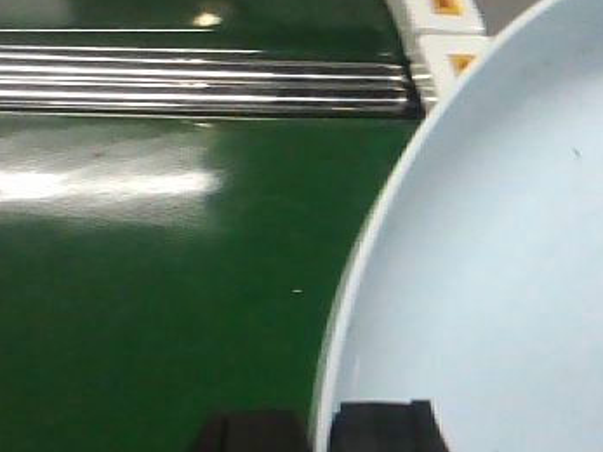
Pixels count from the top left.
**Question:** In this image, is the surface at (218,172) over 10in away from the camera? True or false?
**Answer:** true

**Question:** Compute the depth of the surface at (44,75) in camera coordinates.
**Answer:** 26.9in

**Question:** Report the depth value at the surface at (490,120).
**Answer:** 6.1in

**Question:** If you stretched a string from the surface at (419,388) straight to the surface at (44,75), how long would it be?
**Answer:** 23.5in

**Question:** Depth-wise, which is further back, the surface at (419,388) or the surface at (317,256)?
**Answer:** the surface at (317,256)

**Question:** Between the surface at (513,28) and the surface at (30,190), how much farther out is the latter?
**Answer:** 16.9in

